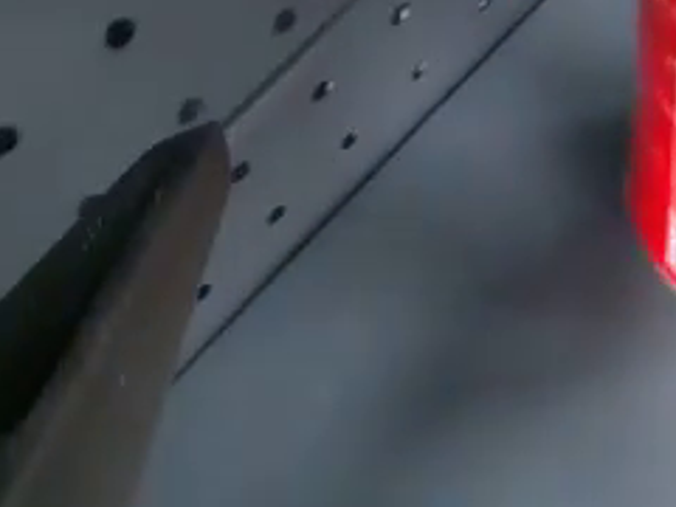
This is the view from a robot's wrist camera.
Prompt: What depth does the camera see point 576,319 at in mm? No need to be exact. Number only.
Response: 212

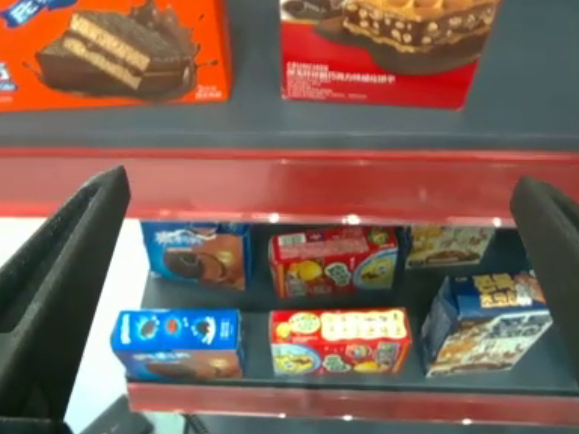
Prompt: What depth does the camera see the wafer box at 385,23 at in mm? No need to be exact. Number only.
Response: 224

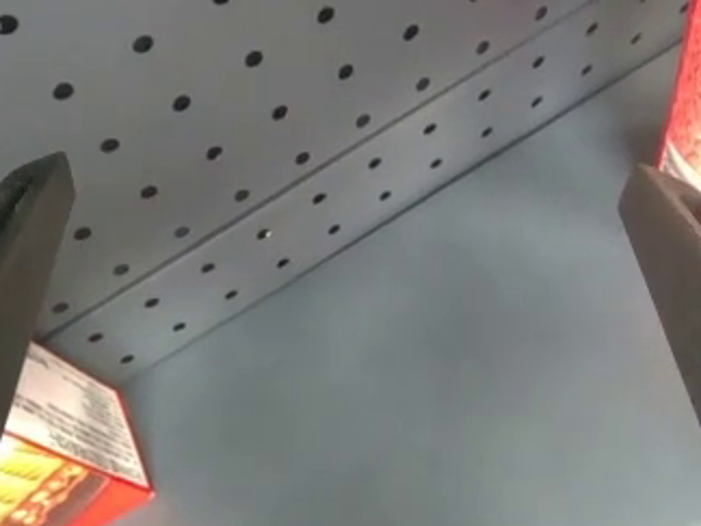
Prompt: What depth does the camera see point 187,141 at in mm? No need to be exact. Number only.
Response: 216

